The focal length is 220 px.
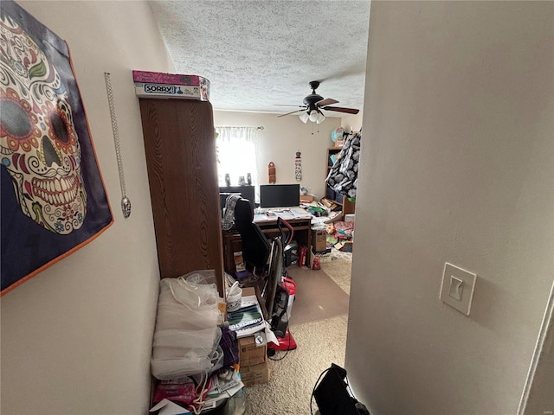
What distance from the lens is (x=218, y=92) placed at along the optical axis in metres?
3.07

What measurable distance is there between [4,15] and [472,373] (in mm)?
1192

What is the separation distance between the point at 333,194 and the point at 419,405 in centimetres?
401

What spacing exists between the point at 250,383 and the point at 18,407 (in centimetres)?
146

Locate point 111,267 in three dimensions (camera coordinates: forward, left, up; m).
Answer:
(0.64, 0.48, -0.18)

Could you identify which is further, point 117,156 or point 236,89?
point 236,89

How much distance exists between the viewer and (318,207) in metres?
4.12

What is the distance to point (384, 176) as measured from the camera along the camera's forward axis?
83cm

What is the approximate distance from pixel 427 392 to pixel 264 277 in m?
1.85

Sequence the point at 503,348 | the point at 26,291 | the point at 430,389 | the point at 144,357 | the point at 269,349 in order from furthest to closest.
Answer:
the point at 269,349
the point at 144,357
the point at 430,389
the point at 503,348
the point at 26,291

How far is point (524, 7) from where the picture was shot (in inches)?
17.1

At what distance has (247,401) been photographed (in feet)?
4.53

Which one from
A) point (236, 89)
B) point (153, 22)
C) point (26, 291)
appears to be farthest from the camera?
point (236, 89)

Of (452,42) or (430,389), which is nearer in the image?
(452,42)

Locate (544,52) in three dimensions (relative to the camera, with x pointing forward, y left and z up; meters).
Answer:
(0.41, -0.51, 0.29)

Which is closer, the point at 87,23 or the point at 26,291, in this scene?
the point at 26,291

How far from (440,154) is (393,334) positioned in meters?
0.68

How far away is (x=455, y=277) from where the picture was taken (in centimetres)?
60

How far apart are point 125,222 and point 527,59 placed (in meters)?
1.14

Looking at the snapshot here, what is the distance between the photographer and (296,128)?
14.6ft

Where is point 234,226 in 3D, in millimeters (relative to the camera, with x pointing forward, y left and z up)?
(2607, 512, -233)

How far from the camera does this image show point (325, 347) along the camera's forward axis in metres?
1.79

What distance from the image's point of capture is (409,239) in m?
0.74
